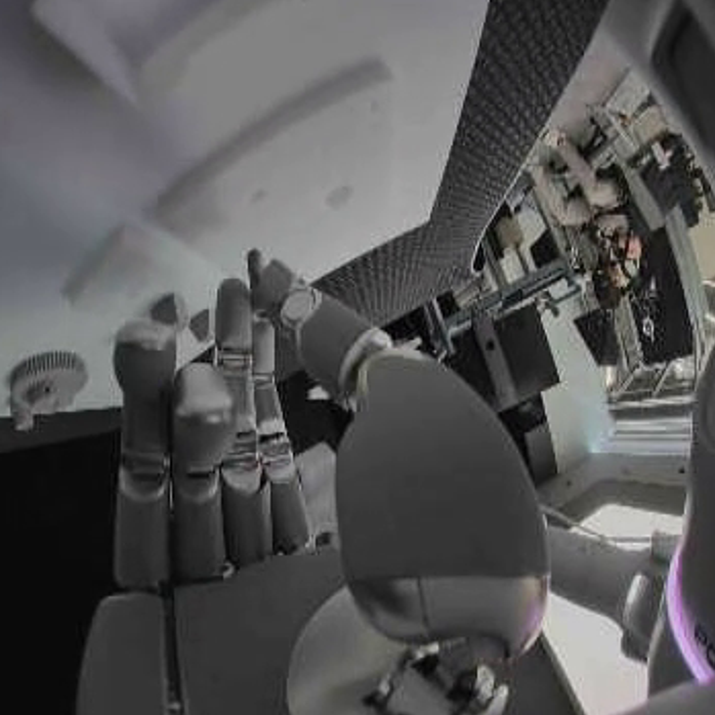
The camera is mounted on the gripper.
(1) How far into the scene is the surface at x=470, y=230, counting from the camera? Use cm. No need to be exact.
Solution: approx. 34cm
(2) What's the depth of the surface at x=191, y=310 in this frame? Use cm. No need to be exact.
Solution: approx. 17cm
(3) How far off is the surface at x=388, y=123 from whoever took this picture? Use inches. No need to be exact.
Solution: approx. 5in
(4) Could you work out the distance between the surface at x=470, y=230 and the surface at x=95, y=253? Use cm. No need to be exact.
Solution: approx. 38cm
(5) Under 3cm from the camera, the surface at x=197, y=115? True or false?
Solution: false
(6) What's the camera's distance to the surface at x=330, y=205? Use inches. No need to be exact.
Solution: approx. 6in
